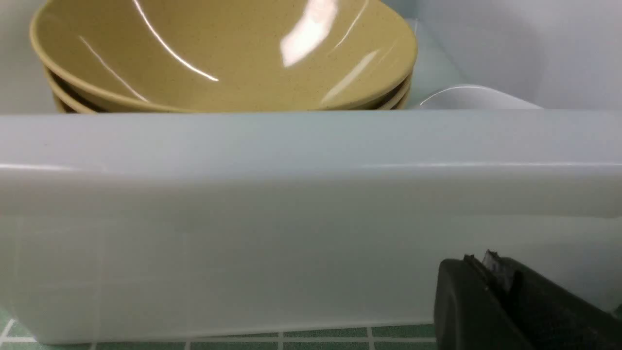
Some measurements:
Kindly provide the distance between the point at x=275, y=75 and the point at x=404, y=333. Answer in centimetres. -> 20.9 cm
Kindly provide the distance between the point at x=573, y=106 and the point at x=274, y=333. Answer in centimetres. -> 26.8 cm
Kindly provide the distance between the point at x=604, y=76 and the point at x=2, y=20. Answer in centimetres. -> 37.0 cm
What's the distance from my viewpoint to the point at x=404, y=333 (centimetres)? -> 22.9 cm
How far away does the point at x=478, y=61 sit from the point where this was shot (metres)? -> 0.424 m
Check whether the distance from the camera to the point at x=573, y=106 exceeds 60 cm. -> no
